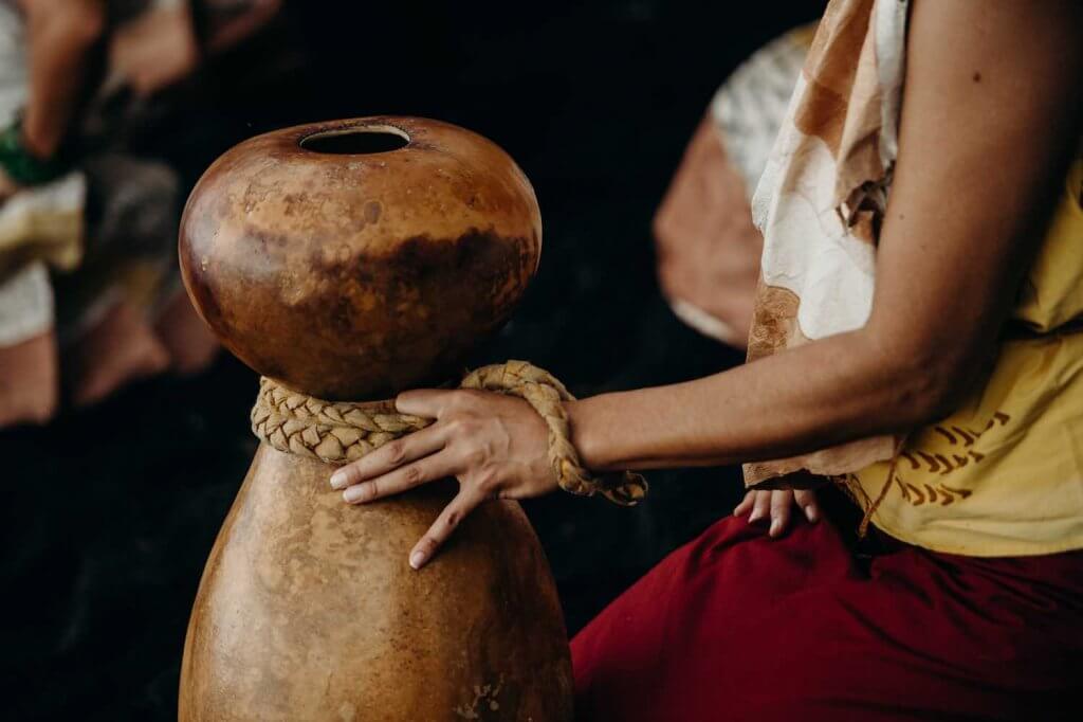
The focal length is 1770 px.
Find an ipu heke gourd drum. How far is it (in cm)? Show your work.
Pixel: (366, 329)
Edges: (353, 122), (374, 716)
Size in pixels = √((374 − 353)² + (716 − 122)²) = 594 px
Actual size ≈ 41.0 cm
Distance = focal length × actual size / size in pixels = 1770 × 41.0 / 594 = 122.2 cm
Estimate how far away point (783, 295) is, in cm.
131.4
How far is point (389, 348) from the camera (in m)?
1.203
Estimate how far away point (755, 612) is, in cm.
131.6
